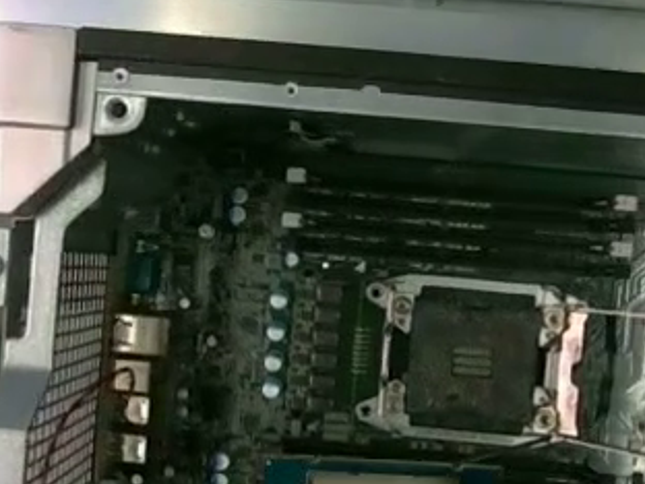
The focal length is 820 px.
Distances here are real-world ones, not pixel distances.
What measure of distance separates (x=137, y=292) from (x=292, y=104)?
0.17 meters

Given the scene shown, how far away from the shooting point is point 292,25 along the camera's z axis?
0.41 metres

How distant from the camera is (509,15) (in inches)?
16.13

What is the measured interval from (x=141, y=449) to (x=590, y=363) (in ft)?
0.69

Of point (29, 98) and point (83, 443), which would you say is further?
point (83, 443)

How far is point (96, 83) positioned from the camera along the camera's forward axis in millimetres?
242

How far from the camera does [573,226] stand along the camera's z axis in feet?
1.24

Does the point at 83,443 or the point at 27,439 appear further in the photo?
the point at 83,443

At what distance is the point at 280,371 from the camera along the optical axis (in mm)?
384

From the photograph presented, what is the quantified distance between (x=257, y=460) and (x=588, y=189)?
200mm

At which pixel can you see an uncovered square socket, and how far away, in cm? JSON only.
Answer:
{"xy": [468, 360], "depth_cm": 38.0}

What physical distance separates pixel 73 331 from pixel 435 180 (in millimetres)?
177

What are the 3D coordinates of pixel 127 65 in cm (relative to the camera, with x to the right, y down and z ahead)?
(-5.7, -5.1, 24.1)

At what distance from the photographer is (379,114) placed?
9.37 inches

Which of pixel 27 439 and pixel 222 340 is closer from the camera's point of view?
pixel 27 439

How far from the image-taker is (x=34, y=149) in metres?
0.24

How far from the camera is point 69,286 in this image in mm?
284

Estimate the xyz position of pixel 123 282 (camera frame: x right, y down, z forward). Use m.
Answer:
(-0.090, 0.018, 0.372)
